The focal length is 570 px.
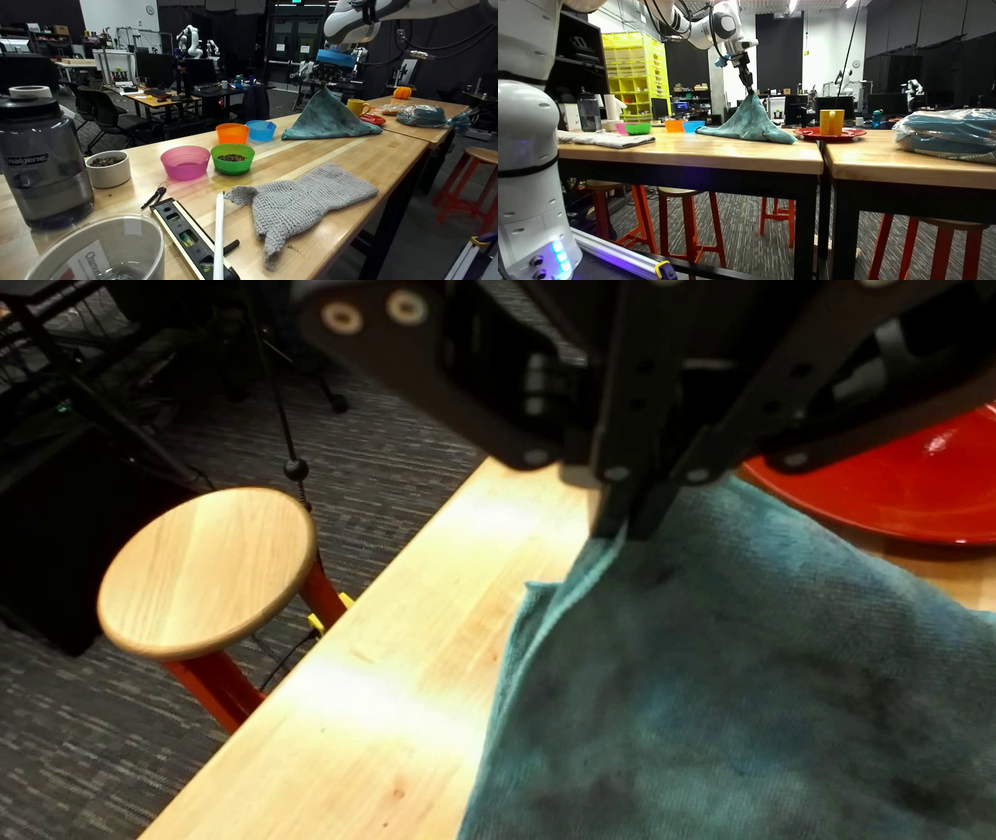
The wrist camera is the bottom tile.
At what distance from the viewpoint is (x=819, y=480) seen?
0.323m

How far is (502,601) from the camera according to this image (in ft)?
1.043

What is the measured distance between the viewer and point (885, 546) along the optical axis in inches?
11.86

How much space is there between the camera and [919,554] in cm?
29.6

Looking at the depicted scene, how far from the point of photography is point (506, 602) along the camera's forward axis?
31.7 cm
